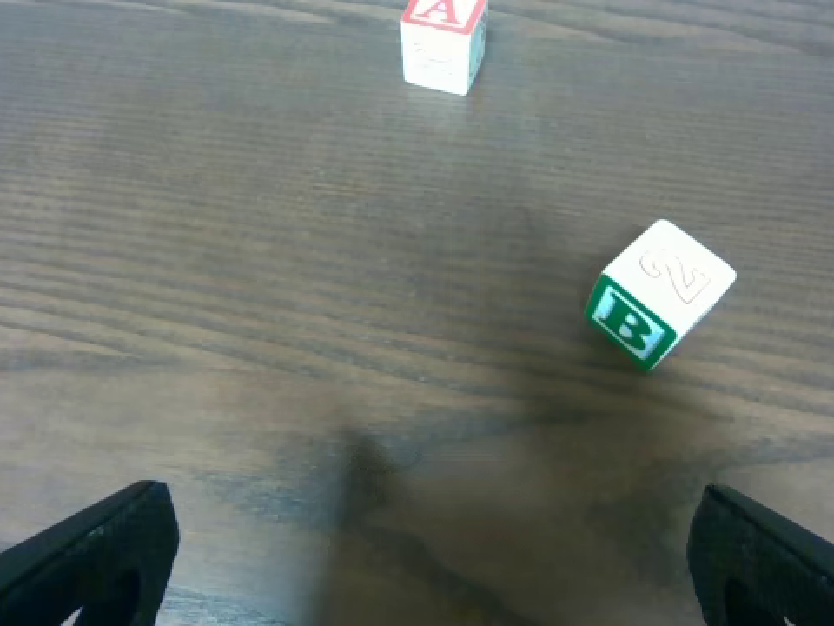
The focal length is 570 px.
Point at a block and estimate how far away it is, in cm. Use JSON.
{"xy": [661, 286], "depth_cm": 17.1}
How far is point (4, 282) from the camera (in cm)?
20.9
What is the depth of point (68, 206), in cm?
22.5
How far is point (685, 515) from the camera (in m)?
0.17
